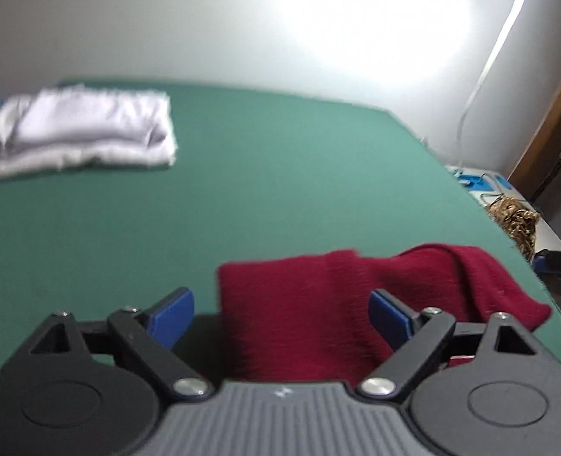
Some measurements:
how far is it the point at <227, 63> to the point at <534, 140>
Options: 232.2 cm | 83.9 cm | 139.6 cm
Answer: 139.6 cm
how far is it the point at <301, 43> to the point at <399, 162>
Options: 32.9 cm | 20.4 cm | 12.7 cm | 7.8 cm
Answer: 32.9 cm
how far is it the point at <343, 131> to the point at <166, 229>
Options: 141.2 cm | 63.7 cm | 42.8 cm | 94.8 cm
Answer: 42.8 cm
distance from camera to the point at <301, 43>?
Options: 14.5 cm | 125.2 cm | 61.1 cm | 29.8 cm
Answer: 61.1 cm
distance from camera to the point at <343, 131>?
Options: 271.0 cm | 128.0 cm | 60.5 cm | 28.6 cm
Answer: 60.5 cm
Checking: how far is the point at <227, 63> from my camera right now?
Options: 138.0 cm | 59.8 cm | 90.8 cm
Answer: 59.8 cm
